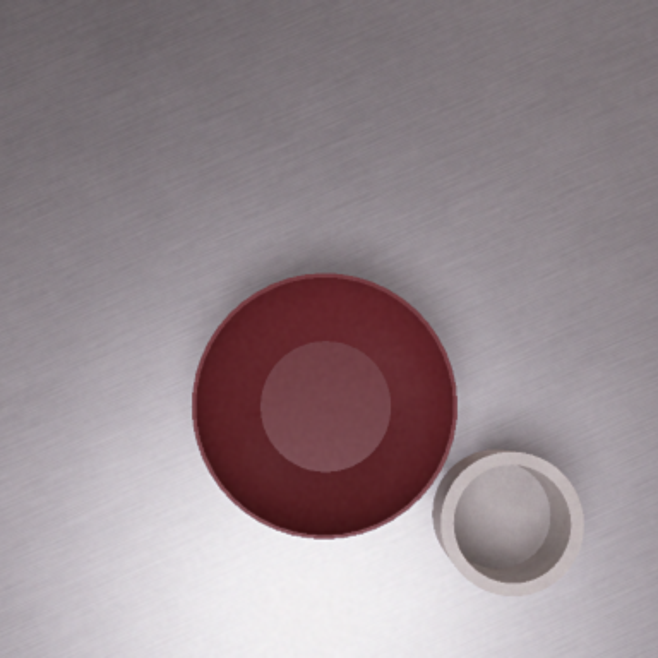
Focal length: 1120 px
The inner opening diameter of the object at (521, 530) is 1.8 inches.
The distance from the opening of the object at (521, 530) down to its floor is 1.7 inches.
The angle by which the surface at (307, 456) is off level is 0°.
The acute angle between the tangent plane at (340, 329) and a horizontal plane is 41°.
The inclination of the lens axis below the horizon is 85°.
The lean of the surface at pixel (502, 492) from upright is 90°.
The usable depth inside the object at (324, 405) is 1.3 inches.
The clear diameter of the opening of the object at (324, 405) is 4.1 inches.
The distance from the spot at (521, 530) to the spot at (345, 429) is 3.5 inches.
